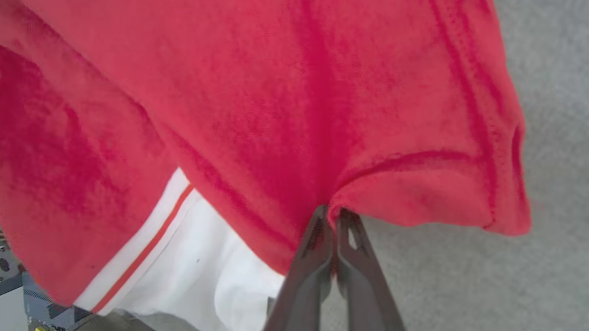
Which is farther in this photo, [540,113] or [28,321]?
[28,321]

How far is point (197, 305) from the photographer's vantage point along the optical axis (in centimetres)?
15.4

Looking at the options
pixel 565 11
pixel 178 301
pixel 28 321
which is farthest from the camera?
pixel 28 321

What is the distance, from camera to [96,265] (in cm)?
15.2

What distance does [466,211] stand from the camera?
0.101 m

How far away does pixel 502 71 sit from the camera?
0.293ft

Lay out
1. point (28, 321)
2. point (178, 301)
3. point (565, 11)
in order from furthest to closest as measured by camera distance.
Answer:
point (28, 321)
point (178, 301)
point (565, 11)

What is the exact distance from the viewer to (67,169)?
15.3 cm

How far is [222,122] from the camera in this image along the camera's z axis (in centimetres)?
12.1

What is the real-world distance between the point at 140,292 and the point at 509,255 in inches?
6.93

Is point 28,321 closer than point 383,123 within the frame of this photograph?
No

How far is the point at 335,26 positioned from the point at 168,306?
0.151 metres

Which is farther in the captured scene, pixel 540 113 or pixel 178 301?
pixel 178 301

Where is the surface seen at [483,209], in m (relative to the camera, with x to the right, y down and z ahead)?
(0.068, 0.016, 0.099)

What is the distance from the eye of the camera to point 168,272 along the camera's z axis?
14.7cm

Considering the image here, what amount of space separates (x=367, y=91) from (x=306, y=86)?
24 mm

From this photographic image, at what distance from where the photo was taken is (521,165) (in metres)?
0.096

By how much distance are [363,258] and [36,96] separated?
0.174 meters

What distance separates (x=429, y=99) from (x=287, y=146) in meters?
0.056

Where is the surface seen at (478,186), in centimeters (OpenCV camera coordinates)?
(6.7, 0.8, 10.0)

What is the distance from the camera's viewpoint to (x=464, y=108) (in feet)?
0.320

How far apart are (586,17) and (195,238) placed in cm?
18.7

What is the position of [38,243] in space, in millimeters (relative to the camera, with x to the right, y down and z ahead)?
(-125, 38, 153)
